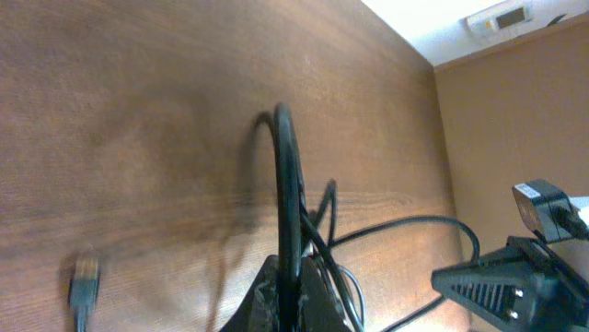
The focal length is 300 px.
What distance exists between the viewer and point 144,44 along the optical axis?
0.247 metres

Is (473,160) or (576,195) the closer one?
(576,195)

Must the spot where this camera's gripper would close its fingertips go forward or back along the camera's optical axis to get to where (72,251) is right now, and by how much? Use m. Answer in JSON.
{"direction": "forward", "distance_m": 0.095}

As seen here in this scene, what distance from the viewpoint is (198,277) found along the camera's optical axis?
0.828ft

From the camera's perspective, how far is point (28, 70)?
187 millimetres

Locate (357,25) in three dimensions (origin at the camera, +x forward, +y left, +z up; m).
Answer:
(0.570, -0.119, 0.270)

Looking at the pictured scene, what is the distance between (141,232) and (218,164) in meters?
0.091

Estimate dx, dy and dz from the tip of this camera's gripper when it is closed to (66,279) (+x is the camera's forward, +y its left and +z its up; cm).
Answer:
(9.1, 14.3, -3.7)

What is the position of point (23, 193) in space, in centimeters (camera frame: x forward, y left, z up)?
(17.7, 16.3, -1.6)

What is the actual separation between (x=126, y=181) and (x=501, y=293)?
0.321m

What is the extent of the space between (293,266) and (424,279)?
0.663m

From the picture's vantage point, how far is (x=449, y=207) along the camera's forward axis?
0.868m

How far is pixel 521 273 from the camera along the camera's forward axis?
0.244 m

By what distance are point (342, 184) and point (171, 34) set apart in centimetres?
29.4

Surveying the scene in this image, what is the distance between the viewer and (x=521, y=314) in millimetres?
246

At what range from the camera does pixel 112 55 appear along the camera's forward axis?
227 millimetres

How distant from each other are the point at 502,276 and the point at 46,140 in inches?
14.00

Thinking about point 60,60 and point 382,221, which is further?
point 382,221

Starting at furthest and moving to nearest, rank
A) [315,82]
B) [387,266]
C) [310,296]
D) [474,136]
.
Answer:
[474,136] → [387,266] → [315,82] → [310,296]

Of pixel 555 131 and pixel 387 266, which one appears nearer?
pixel 387 266

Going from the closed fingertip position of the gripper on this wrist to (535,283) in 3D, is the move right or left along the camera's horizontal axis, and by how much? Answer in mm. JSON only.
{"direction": "right", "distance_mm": 193}

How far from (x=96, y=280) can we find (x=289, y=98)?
27.6cm

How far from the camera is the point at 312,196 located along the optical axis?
1.273 feet

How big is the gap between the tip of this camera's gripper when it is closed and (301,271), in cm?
1.6

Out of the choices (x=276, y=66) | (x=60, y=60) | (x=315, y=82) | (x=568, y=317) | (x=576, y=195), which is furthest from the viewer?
(x=576, y=195)

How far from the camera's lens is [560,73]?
2.529 ft

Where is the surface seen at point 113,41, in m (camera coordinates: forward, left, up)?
(0.228, 0.140, 0.097)
